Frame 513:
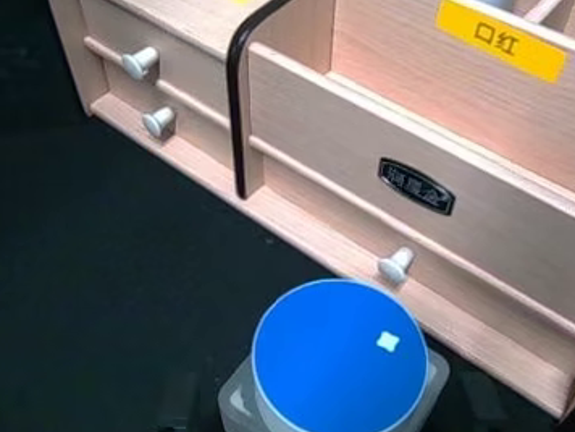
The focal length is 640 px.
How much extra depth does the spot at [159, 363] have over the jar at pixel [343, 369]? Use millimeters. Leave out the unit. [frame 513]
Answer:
58
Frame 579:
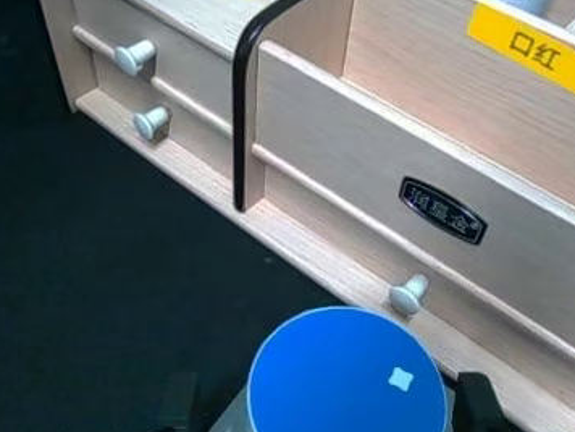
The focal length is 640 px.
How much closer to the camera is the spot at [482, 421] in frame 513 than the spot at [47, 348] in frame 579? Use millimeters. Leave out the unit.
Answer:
88
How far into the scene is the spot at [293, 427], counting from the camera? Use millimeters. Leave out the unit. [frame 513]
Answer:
184
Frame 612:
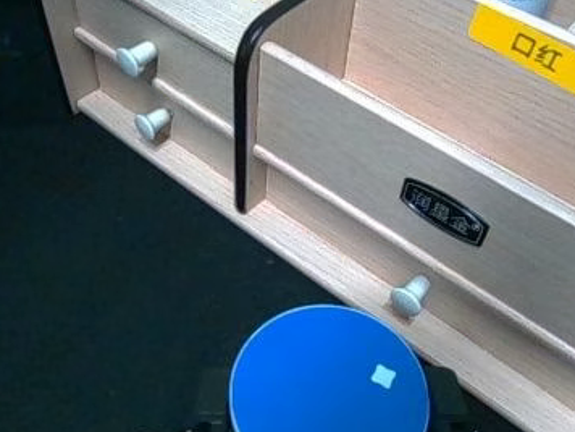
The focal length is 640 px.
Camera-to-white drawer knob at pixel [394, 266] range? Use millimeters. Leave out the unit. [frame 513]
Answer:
249
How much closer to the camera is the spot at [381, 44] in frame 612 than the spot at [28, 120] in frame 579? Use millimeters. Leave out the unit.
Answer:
60
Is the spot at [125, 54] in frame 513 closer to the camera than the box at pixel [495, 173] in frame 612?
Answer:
No.
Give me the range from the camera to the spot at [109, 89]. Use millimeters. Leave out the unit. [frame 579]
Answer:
306
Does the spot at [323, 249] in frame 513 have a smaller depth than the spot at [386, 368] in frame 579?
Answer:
No.
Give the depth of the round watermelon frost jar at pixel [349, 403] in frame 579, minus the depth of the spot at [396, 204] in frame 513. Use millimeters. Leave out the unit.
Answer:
-63
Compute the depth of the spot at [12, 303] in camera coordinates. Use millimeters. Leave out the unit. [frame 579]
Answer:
243
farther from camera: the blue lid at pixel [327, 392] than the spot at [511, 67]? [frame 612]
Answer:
No.
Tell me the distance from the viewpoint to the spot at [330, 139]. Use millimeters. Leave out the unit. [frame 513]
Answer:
235
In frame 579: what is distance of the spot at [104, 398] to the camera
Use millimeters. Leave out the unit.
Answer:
222
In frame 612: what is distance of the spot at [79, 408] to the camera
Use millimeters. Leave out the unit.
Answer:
220
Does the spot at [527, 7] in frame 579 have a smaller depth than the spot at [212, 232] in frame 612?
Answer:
Yes.
